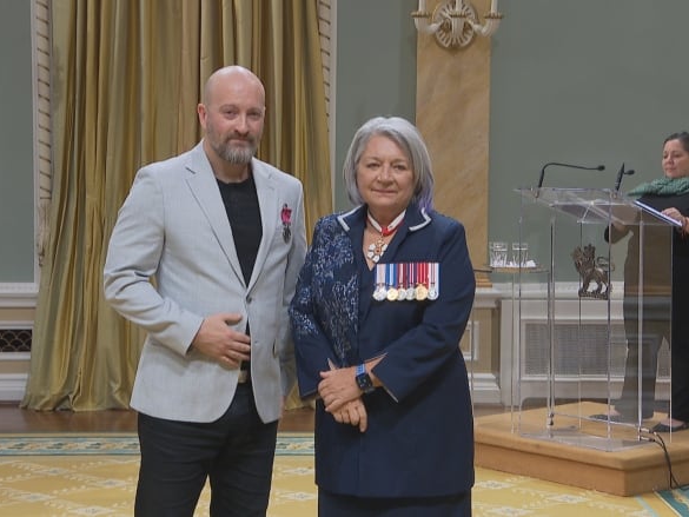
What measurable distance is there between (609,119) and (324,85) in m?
1.84

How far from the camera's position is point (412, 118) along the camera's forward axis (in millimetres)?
6847

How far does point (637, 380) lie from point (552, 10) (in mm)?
3002

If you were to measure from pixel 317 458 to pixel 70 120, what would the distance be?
4621 mm

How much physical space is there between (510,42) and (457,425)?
487cm

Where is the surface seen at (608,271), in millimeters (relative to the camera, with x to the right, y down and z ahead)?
(1146, 56, 4687)

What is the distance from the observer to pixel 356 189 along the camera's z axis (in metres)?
2.50

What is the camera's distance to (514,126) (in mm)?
6889

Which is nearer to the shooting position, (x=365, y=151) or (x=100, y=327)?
(x=365, y=151)

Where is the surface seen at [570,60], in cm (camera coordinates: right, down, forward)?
(144, -126, 688)

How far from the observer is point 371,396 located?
2379 mm

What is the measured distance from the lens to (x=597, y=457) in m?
4.53

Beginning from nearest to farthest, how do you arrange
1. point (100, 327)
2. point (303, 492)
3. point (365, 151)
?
point (365, 151)
point (303, 492)
point (100, 327)

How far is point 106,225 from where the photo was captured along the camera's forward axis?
6.57 meters

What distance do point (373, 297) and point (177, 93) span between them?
14.9 ft

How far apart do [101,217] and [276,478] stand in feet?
8.35

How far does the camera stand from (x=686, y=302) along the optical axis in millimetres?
5077

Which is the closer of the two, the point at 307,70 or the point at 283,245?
the point at 283,245

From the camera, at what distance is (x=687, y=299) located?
508cm

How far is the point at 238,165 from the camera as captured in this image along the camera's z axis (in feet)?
8.38

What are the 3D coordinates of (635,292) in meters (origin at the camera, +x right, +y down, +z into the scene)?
(1.28, 0.15, 4.73)

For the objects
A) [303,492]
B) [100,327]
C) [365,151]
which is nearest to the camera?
[365,151]
